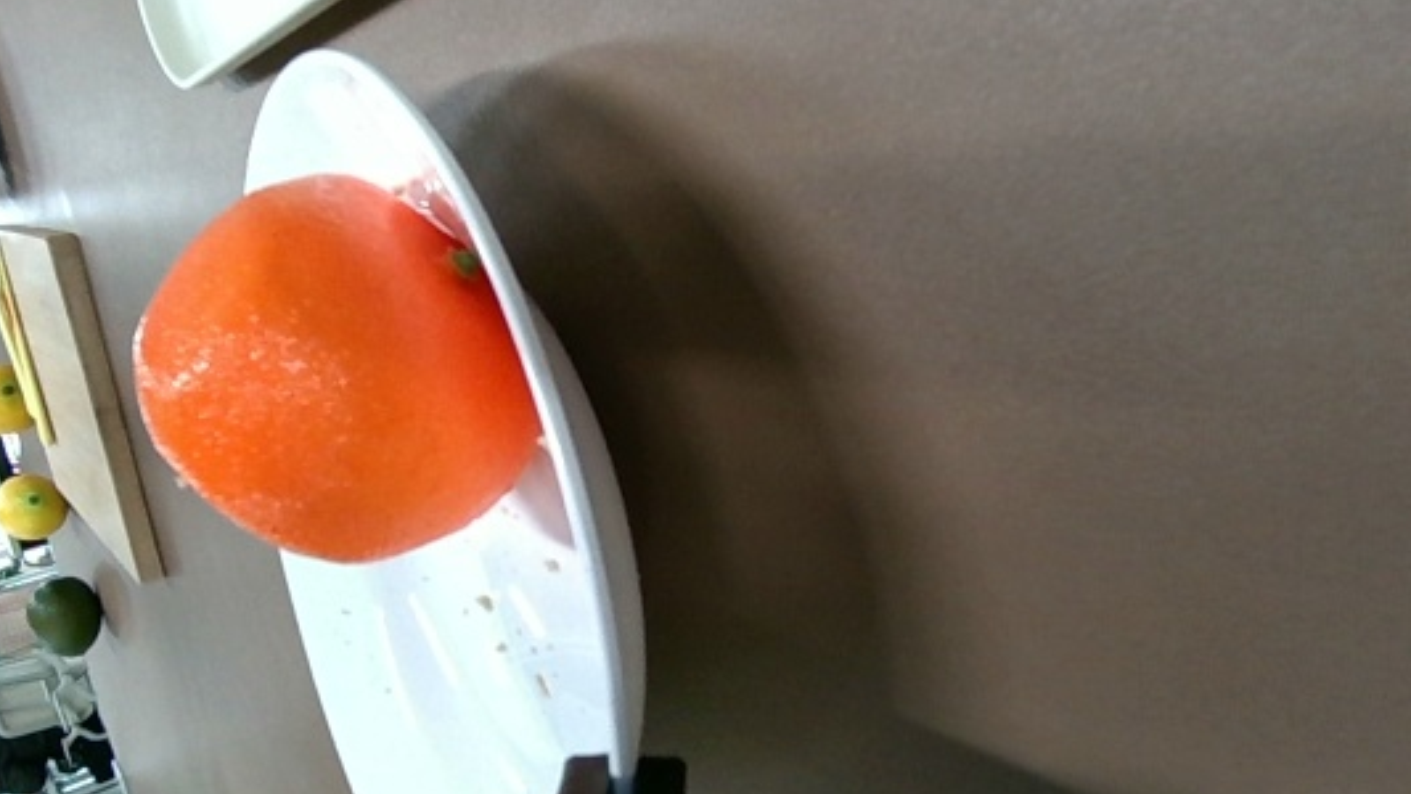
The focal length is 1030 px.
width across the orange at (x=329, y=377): 2.8 in
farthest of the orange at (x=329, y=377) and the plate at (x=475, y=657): the plate
